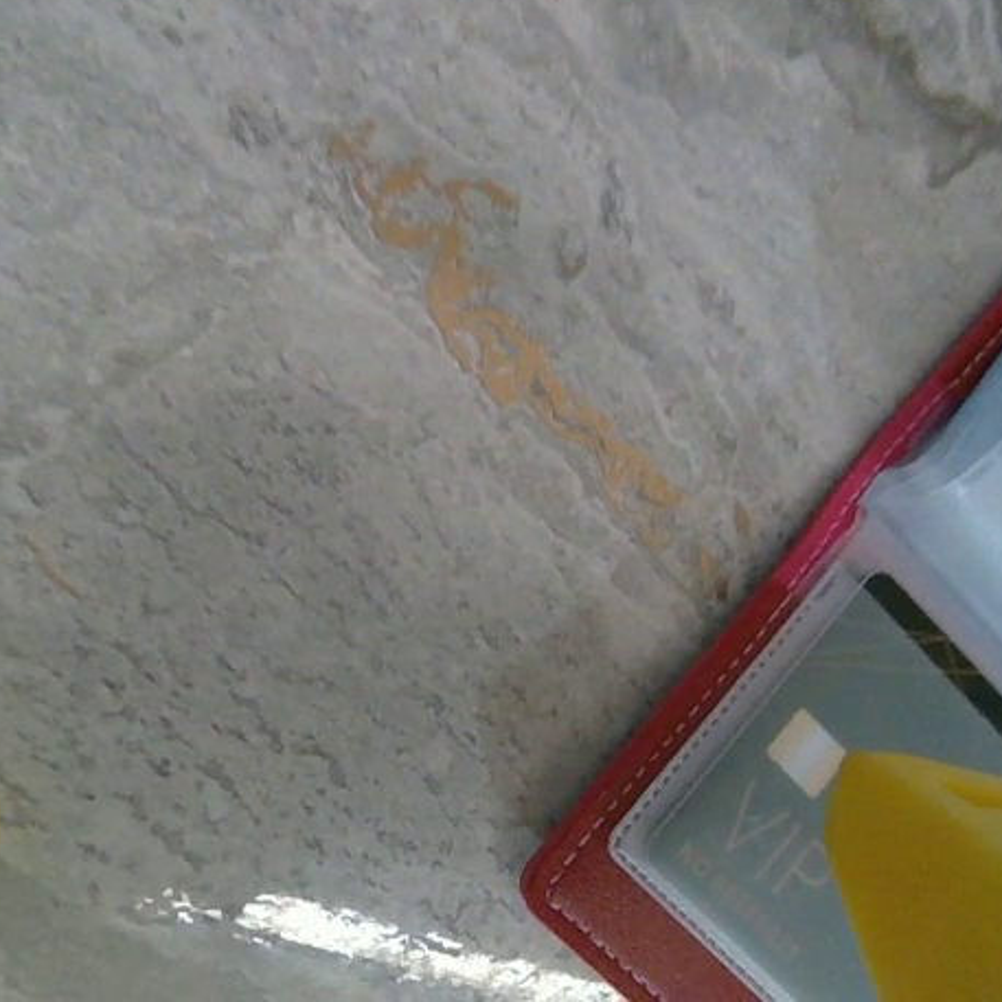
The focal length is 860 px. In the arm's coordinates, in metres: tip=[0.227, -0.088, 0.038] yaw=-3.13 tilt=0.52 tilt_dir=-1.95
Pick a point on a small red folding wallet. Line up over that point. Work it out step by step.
Small red folding wallet: pixel (621, 913)
Going straight down, the gripper lands at: (367, 735)
Error right in the image ≈ 0.036 m
Error up in the image ≈ -0.025 m
Image right, in the arm's axes = (cos(yaw), sin(yaw)) = (cos(-3.13), sin(-3.13)) = (-1.000, -0.012)
Image up, in the arm's axes = (-sin(yaw), cos(yaw)) = (0.012, -1.000)
Move = error right · image right + error up · image up = 0.036 · (-1.000, -0.012) + (-0.025) · (0.012, -1.000) = (-0.036, 0.025) m
Goal = tip + move = (0.227, -0.088) + (-0.036, 0.025) = (0.191, -0.063) m
Length of the move = √((-0.036)² + 0.025²) = 0.044 m
Lined up to begin with (within 0.02 m)? 0.044 ≥ 0.02, so no
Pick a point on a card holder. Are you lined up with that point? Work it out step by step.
Card holder: pixel (680, 880)
Going straight down, the gripper lands at: (367, 735)
Error right in the image ≈ 0.043 m
Error up in the image ≈ -0.020 m
Image right, in the arm's axes = (cos(yaw), sin(yaw)) = (cos(-3.13), sin(-3.13)) = (-1.000, -0.012)
Image up, in the arm's axes = (-sin(yaw), cos(yaw)) = (0.012, -1.000)
Move = error right · image right + error up · image up = 0.043 · (-1.000, -0.012) + (-0.020) · (0.012, -1.000) = (-0.043, 0.019) m
Goal = tip + move = (0.227, -0.088) + (-0.043, 0.019) = (0.184, -0.069) m
Length of the move = √((-0.043)² + 0.019²) = 0.047 m
Lined up (within 0.02 m)? 0.047 ≥ 0.02, so no
